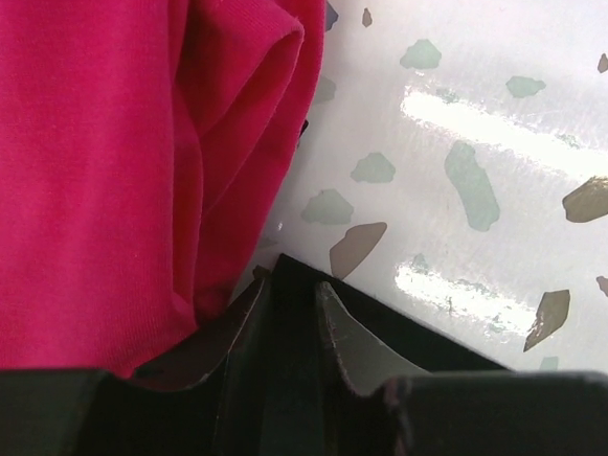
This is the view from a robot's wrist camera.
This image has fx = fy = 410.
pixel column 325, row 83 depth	131 mm
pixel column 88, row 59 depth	76 mm
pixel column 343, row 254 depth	147 mm
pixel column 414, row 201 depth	138 mm
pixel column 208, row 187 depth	104 mm
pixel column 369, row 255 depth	146 mm
